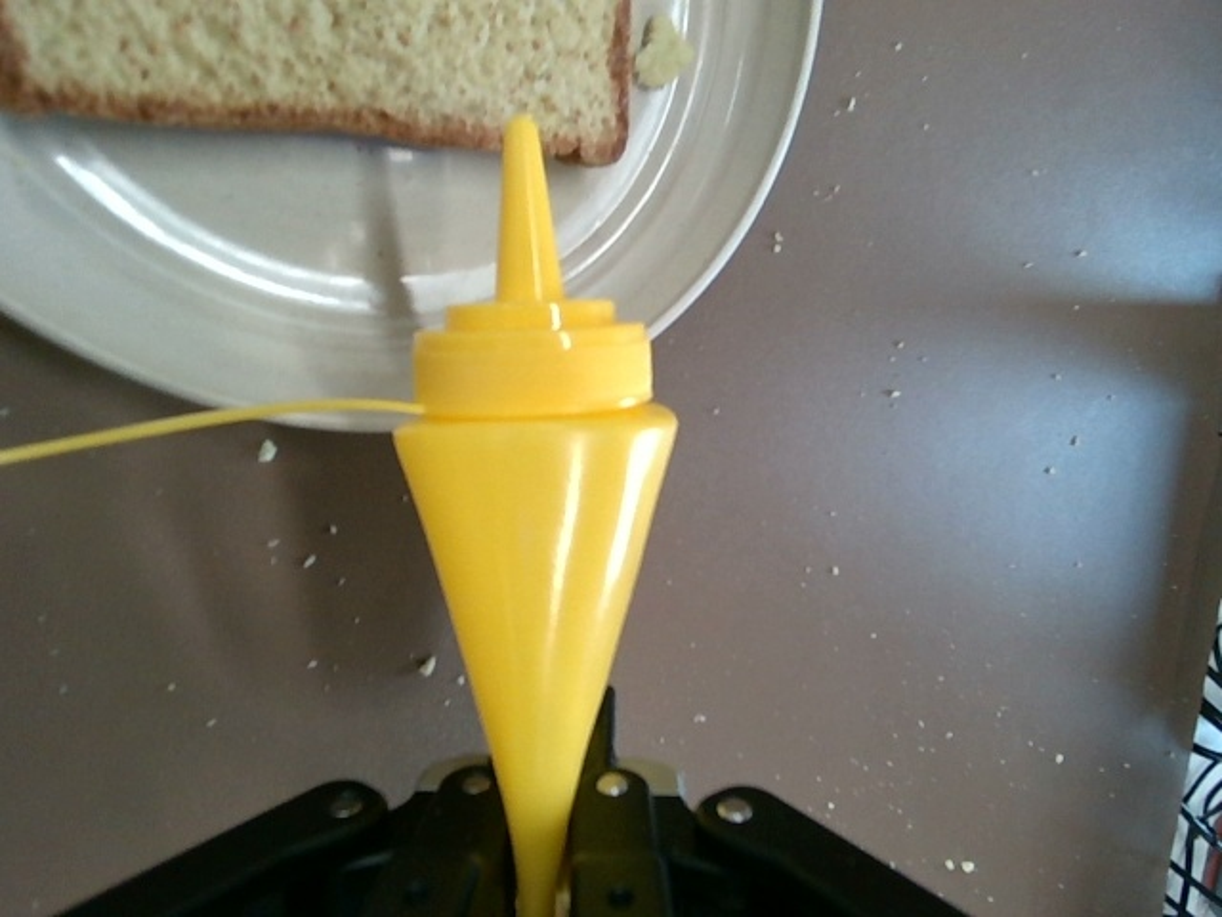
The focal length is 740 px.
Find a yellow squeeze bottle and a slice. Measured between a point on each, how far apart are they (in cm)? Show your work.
Yellow squeeze bottle: pixel (537, 453), depth: about 10.4 cm
Slice: pixel (409, 71), depth: about 14.2 cm
Offset in the image plane: about 8.0 cm
Depth offset = 14.2 - 10.4 = 3.8 cm
Distance = sqrt(offset in the image plane^2 + depth offset^2) = sqrt(8.0^2 + 3.8^2) = 8.9 cm
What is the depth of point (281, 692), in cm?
18.5
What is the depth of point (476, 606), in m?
0.109
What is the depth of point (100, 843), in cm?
17.4
